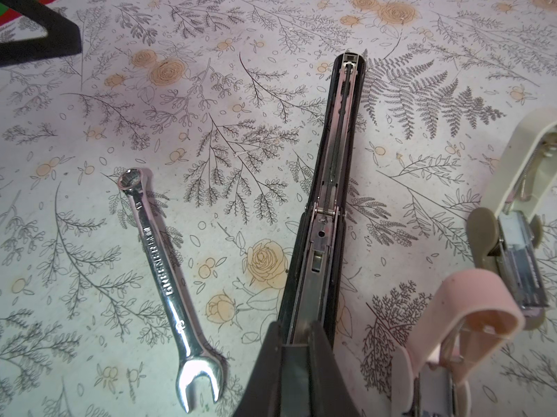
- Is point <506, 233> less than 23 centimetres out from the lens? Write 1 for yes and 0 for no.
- 1
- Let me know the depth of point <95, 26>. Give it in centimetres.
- 30.4 centimetres
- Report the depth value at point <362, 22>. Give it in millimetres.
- 255 millimetres
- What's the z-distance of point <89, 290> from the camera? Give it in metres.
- 0.170 metres
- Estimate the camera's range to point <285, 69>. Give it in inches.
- 9.3 inches
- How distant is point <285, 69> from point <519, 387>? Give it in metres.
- 0.282 metres
